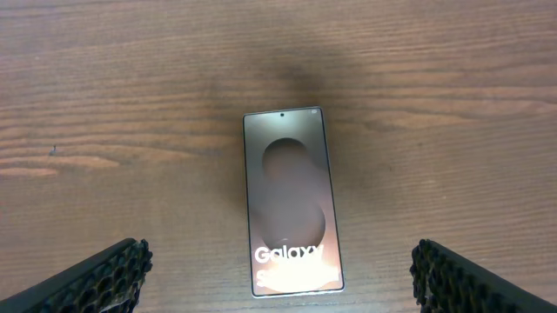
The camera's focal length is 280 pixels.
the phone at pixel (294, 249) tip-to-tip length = 6.3 inches.
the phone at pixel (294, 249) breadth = 3.0 inches.
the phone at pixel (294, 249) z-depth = 9.4 inches.
